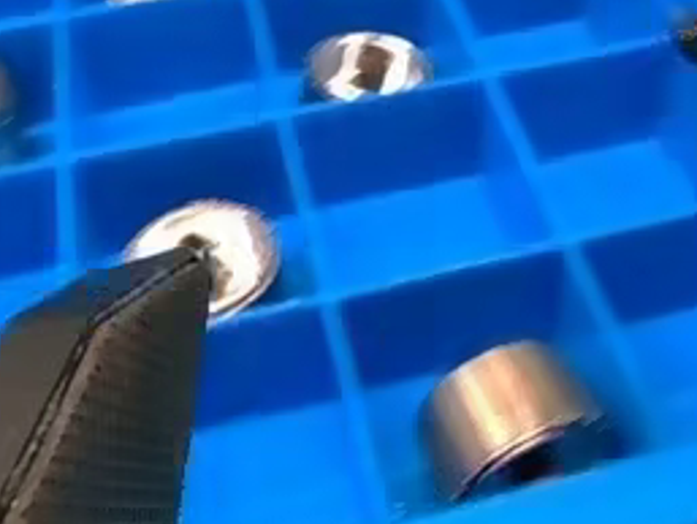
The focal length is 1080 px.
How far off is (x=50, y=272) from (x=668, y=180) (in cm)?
15.0

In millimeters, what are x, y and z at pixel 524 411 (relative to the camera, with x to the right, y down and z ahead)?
(32, 27, 197)

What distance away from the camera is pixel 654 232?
218 mm

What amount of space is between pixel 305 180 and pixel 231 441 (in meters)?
0.060

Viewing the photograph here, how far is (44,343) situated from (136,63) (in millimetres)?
213

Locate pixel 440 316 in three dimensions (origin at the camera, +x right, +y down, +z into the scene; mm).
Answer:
(19, 11, 220)

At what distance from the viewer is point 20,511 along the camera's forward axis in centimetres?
6.8

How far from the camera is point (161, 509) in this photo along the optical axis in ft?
0.304

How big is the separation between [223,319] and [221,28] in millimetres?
102

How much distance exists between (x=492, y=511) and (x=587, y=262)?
74mm

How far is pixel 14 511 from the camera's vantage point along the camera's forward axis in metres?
0.068

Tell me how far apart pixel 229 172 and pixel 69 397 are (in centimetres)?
17.5

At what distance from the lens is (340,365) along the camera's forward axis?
0.211 meters

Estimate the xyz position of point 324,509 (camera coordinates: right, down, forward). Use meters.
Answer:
(-0.004, 0.048, 0.218)

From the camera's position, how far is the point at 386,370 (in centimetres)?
22.9

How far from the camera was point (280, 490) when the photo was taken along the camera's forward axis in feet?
0.723

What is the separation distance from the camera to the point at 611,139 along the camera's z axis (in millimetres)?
269

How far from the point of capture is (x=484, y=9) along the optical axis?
0.292 m
